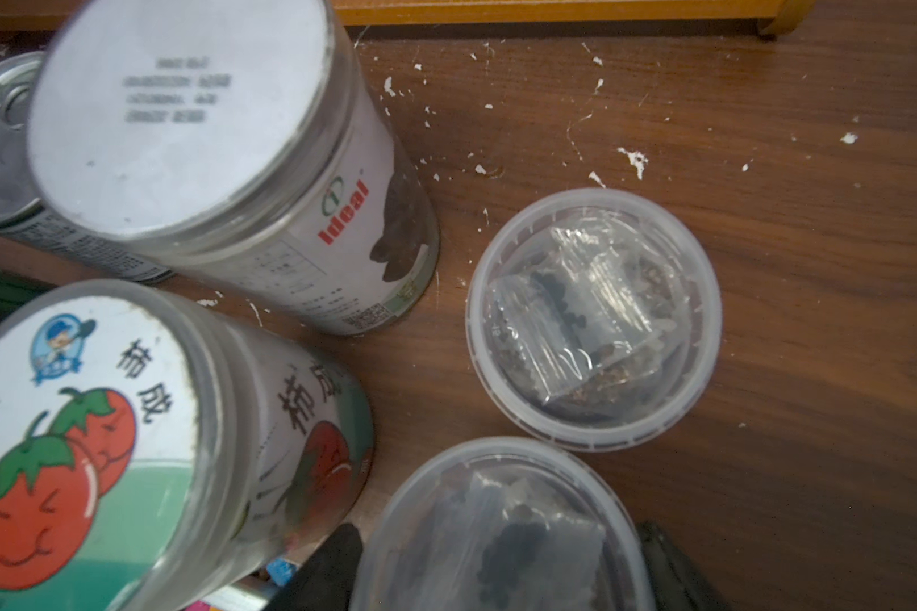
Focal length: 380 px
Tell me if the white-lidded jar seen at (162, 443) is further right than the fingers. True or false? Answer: false
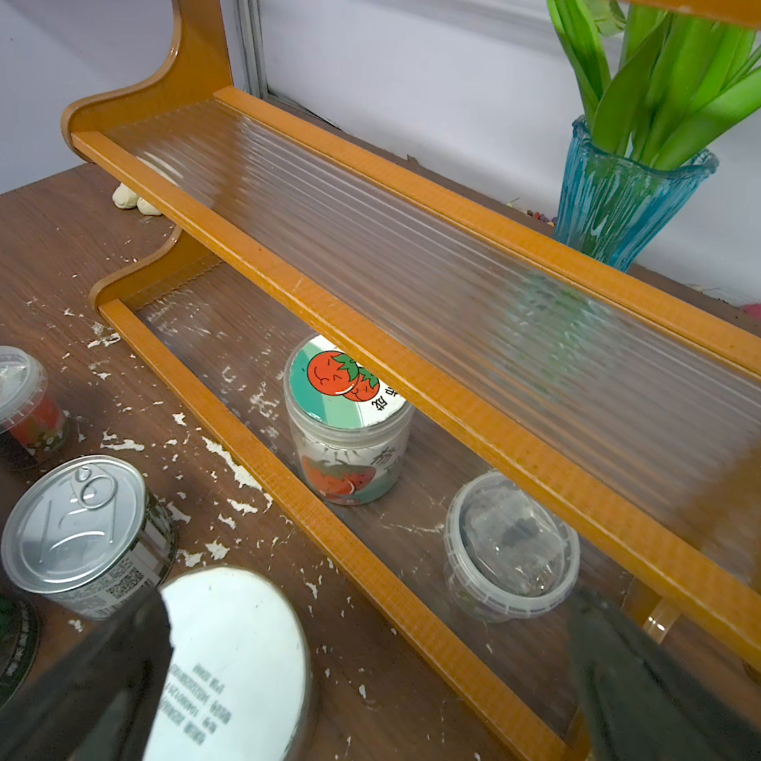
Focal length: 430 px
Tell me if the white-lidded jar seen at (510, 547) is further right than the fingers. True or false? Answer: true
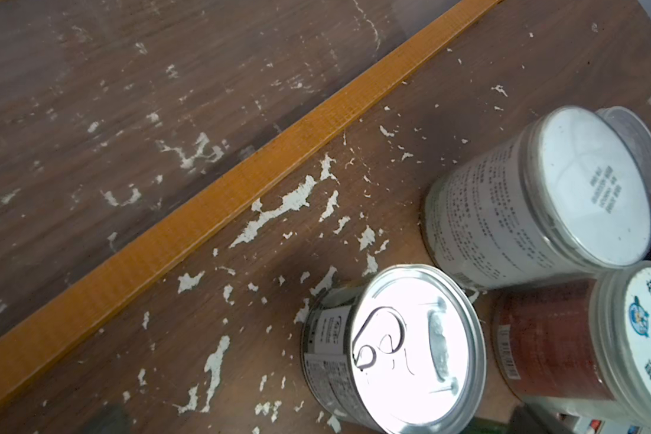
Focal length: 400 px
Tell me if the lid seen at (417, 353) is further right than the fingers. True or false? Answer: true
